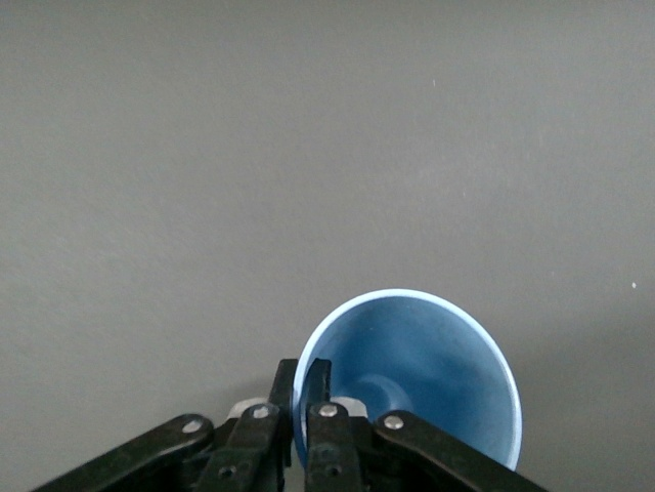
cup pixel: x=420, y=369
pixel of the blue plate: Not visible
